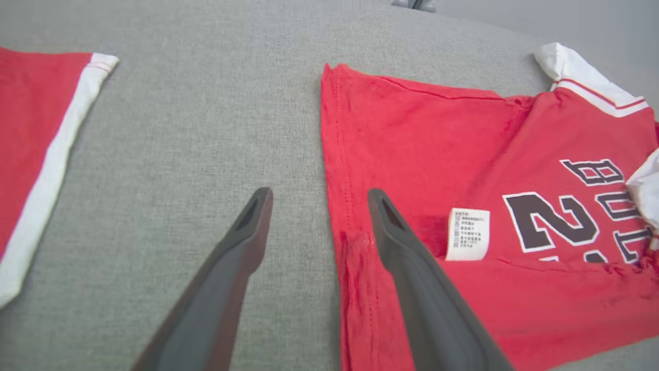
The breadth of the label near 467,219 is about 2.4 cm.
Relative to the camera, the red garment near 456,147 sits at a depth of 20.5 cm.
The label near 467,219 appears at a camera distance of 15.0 cm.
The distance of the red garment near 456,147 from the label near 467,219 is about 7.7 cm.
